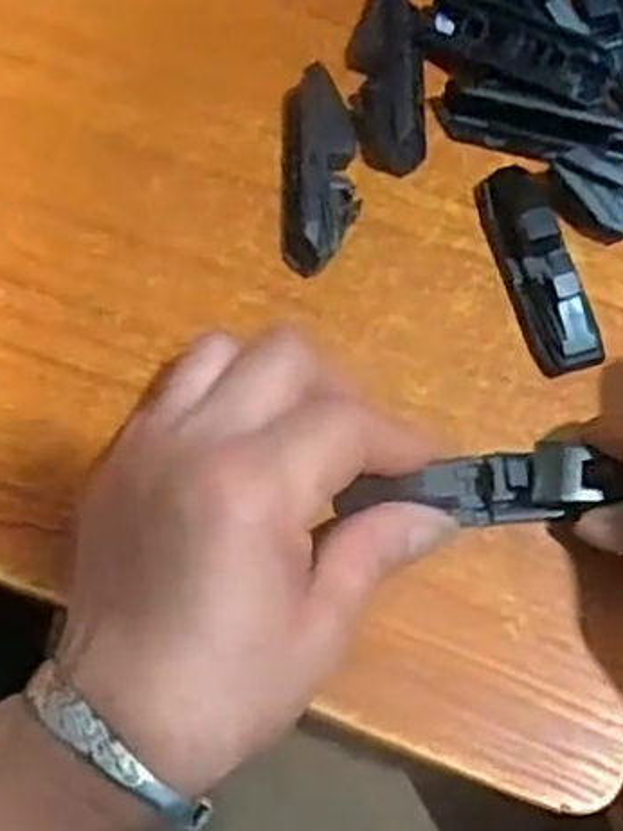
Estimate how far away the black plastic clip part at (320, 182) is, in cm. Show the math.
Endpoints: (317, 62), (316, 274)
Actual span ≈ 7.3 cm
Apparent span = √((317 − 316)² + (274 − 62)²) = 212 px
Focal length ≈ 1070 px
Distance from the camera = focal length × actual span / apparent span = 1070 × 7.3 / 212 = 36.8 cm
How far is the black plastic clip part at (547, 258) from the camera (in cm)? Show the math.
Endpoints: (499, 167), (576, 371)
Actual span ≈ 7.2 cm
Apparent span = √((576 − 499)² + (371 − 167)²) = 218 px
Distance from the camera = focal length × actual span / apparent span = 1070 × 7.2 / 218 = 35.3 cm
